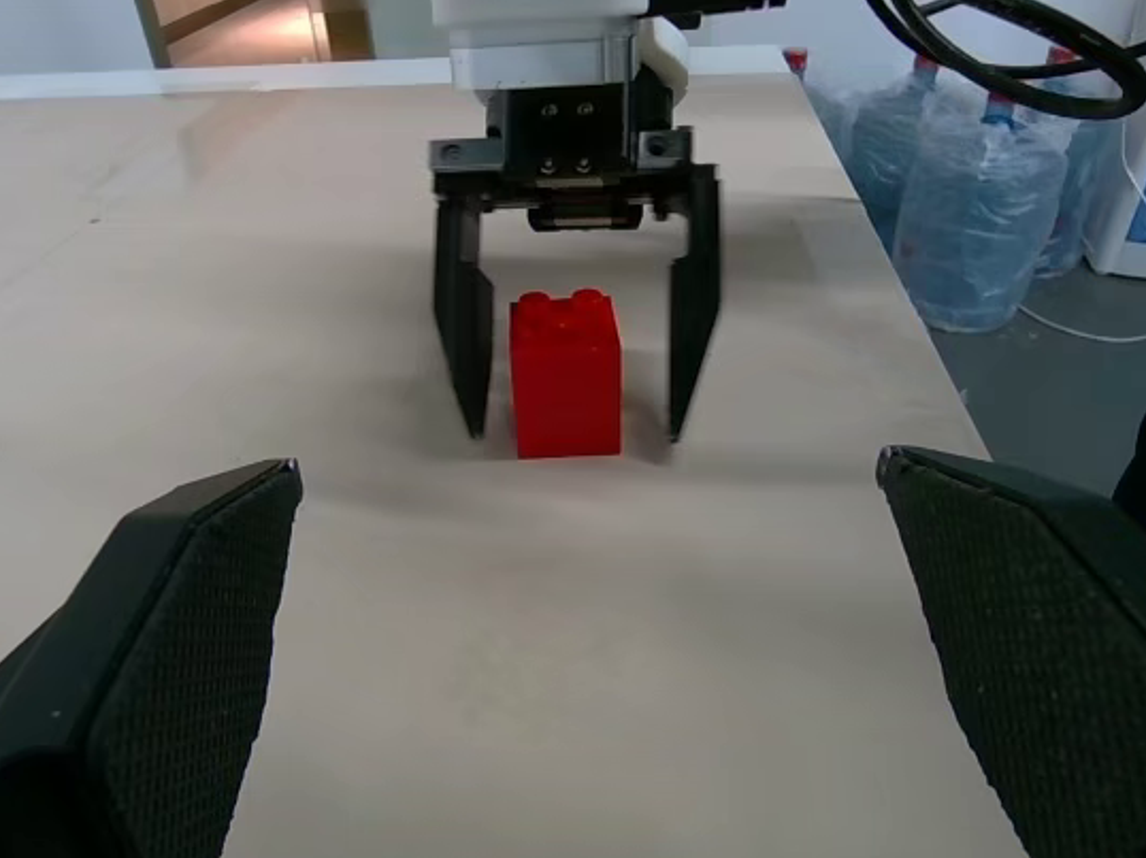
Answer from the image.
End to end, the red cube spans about 4.7 centimeters.
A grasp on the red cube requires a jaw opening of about 3.1 centimeters.
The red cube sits 23.4 centimeters from the camera.
